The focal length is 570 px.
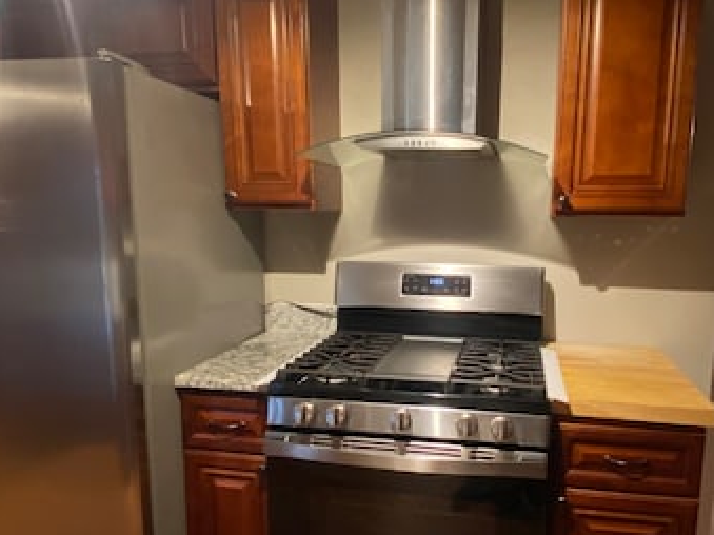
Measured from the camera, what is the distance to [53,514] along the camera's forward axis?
1.81m

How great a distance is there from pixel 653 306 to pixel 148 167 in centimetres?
184

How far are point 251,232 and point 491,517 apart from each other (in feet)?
4.77

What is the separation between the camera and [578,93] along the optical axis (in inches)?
72.8

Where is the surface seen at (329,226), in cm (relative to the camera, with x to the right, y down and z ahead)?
(-9, -17, 245)

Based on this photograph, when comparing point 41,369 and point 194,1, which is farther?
point 194,1

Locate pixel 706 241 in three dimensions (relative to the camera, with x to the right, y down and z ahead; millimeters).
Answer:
(1338, -100, 2024)

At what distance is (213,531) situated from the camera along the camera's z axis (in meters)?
1.92

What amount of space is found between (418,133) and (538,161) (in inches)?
24.2

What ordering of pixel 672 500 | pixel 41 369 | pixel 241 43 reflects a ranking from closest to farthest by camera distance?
pixel 672 500 < pixel 41 369 < pixel 241 43

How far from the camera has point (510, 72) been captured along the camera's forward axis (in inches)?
85.5

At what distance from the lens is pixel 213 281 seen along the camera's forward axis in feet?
6.96

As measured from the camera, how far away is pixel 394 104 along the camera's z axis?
195 cm

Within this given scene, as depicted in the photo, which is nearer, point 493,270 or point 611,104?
point 611,104

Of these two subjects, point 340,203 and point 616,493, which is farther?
point 340,203

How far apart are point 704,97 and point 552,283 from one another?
34.4 inches

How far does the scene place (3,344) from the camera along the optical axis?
5.83ft

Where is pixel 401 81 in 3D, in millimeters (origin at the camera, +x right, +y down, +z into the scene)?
(164, -617, 1941)

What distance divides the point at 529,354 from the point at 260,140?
1230mm

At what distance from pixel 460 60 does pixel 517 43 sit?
1.36ft

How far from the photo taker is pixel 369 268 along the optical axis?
229 centimetres

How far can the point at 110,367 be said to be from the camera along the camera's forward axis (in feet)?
5.57

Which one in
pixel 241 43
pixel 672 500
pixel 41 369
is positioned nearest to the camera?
pixel 672 500
